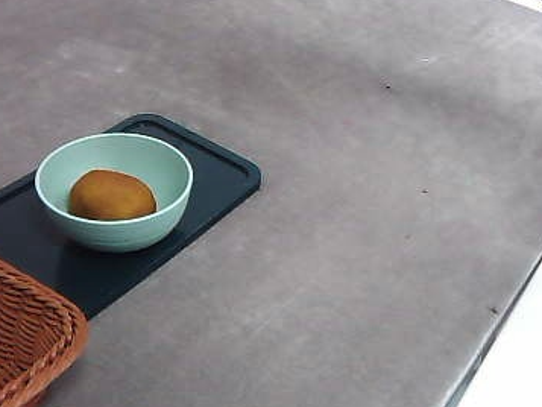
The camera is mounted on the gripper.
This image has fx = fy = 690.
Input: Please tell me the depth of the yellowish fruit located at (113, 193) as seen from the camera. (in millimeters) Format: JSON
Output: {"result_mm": 569}
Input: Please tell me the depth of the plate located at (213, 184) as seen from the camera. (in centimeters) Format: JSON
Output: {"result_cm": 66.0}
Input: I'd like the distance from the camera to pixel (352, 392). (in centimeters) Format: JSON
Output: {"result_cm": 48.6}
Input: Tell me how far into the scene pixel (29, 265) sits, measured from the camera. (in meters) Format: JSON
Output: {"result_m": 0.567}
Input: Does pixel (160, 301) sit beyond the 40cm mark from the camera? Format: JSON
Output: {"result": true}
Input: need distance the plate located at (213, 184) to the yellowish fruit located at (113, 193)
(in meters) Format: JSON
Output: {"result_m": 0.117}
